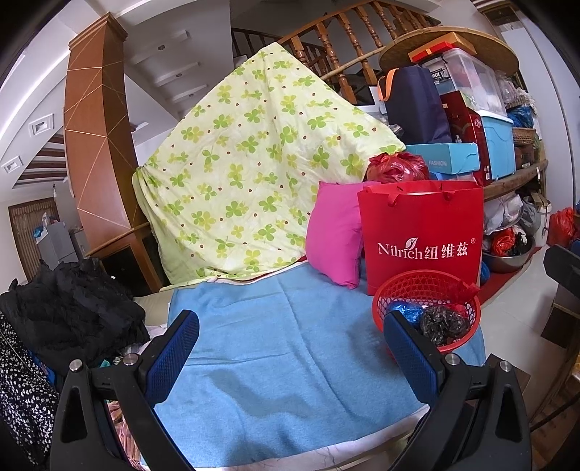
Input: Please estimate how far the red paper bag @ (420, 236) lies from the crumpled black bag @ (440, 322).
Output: 207 millimeters
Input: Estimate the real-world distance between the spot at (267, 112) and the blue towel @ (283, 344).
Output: 1181 millimeters
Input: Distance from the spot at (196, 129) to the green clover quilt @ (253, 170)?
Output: 444 millimeters
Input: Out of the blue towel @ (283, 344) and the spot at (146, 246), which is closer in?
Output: the blue towel @ (283, 344)
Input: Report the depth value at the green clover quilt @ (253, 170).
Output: 1185 millimeters
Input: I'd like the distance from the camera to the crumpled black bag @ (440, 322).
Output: 334 millimeters
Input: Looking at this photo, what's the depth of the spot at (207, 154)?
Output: 1131 millimeters
